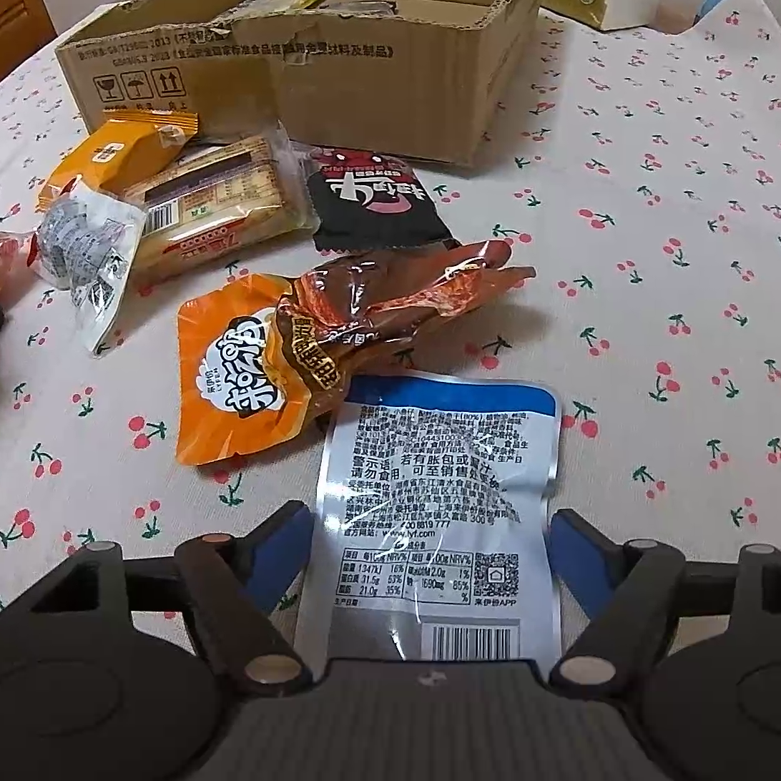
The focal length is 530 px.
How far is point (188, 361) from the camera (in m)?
0.183
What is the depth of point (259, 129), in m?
0.244
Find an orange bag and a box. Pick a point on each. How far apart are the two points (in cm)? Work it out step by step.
Orange bag: at (272, 351), depth ≈ 17.7 cm
Box: at (412, 84), depth ≈ 20.5 cm
Gap in the image plane ≈ 12.9 cm
Depth gap = 20.5 - 17.7 = 2.8 cm
Distance = √(gap in the image plane² + depth gap²) = √(12.9² + 2.8²) = 13.2 cm
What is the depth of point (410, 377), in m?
0.185
